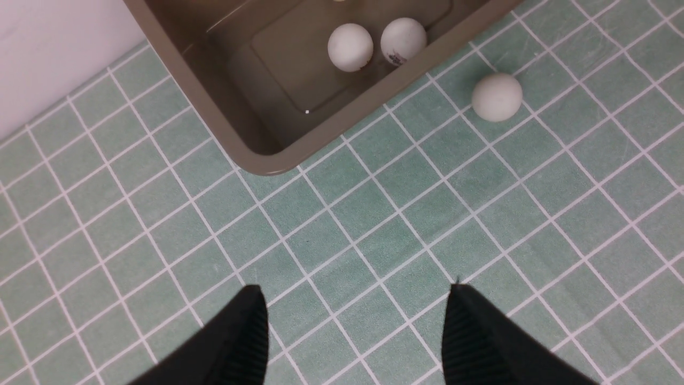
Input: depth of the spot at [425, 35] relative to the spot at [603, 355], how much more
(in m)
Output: 0.059 m
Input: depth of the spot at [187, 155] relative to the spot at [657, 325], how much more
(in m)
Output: 0.078 m
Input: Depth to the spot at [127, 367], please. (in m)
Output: 0.405 m
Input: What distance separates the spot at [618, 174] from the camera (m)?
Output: 0.397 m
